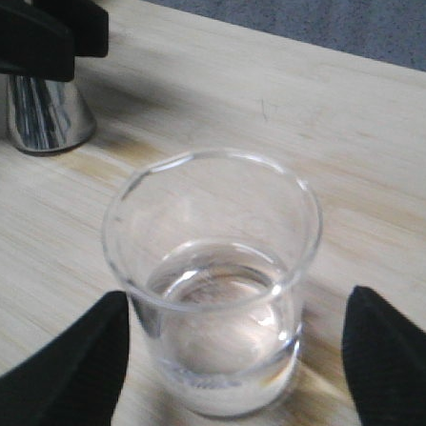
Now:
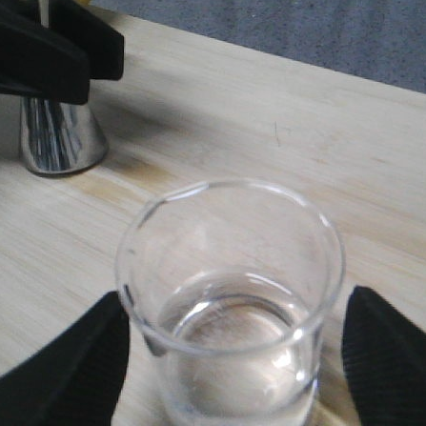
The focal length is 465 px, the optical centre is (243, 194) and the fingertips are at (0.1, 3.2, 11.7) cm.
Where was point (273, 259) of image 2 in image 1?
[258, 230]
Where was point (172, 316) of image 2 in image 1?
[161, 284]
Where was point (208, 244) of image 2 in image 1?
[193, 215]
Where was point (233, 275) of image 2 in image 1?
[219, 245]
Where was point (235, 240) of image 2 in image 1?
[220, 211]
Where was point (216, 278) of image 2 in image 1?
[202, 248]
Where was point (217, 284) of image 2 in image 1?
[204, 254]
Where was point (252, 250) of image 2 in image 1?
[236, 220]
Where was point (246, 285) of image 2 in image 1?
[232, 254]
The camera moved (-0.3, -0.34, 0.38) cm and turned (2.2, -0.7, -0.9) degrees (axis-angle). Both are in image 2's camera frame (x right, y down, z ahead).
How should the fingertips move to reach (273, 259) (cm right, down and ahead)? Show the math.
In image 1: (258, 230)
Lens distortion: small
Without the rotation = (258, 230) rotated by (-2.2, 0.7, 0.9) degrees = (263, 248)
Shift in y = 248 - 259 = -11 px
Pixels from centre = 248 - 194 = 54 px
Depth = (focal length * move down - pixels from centre * move ahead) / shift = (465 * (-0.34) - 54 * 0.38) / (-11) = (-158.1 - 20.52) / (-11) = -178.62 / (-11) = 16.2 cm
Right of the camera = (x - centre x) * depth / focal length = (273 - 243) * 16.2 / 465 = 1.0 cm
Down from the camera = (y - centre y) * depth / focal length = (259 - 194) * 16.2 / 465 = 2.3 cm
From the fingertips = (right, down, depth) - fingertips = (1.0, 2.3, 16.2) - (0.1, 3.2, 11.7) = (0.9, -0.9, 4.5) cm
Between the fingers? no
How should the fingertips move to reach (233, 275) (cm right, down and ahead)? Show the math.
In image 1: (219, 245)
Lens distortion: small, but the shift is too small to rely on once the turn is undone
Depth by eye ~ 16.4 cm
Right of the camera = (x - centre x) * depth / focal length = (233 - 243) * 16.4 / 465 = -0.4 cm
Down from the camera = (y - centre y) * depth / focal length = (275 - 194) * 16.4 / 465 = 2.9 cm
From the fingertips = (right, down, depth) - fingertips = (-0.4, 2.9, 16.4) - (0.1, 3.2, 11.7) = (-0.5, -0.3, 4.7) cm
Between the fingers? no
